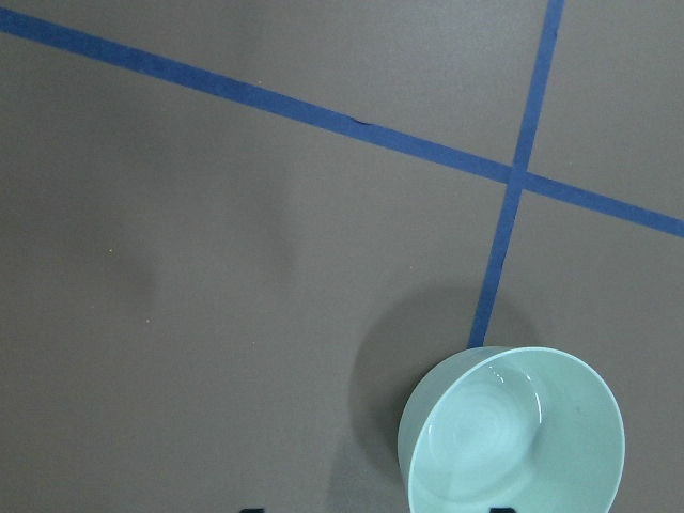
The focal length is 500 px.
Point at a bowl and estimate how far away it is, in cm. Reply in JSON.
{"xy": [509, 430], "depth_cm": 28.6}
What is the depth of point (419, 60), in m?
0.257
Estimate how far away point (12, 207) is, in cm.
22.0
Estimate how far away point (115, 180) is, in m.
0.229
